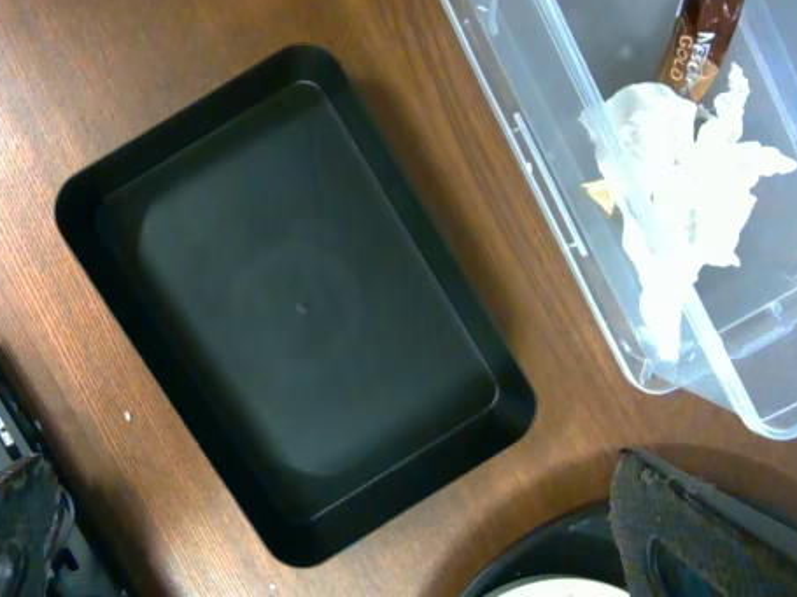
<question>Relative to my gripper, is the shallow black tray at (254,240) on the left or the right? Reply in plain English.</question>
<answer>Relative to my fingers, the shallow black tray at (254,240) is on my left.</answer>
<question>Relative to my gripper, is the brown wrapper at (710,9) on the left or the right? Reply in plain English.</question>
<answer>Relative to my fingers, the brown wrapper at (710,9) is on my right.</answer>
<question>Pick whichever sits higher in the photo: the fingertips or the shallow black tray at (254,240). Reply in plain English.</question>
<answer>The shallow black tray at (254,240) is higher in the photo.</answer>
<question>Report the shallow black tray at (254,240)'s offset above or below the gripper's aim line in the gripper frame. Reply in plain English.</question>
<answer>In gripper coordinates, the vertical correction needed to align with the shallow black tray at (254,240) is 6.3 cm down.</answer>
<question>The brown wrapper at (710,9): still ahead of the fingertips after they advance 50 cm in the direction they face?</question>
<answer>No.</answer>
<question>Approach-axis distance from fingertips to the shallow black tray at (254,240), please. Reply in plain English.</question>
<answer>The along-axis distance from the fingertips to the shallow black tray at (254,240) works out to 26.7 cm.</answer>
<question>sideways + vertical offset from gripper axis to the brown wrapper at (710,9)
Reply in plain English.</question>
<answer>To center the brown wrapper at (710,9) on the tool axis, the gripper moves 23.4 cm right and 7.1 cm up.</answer>
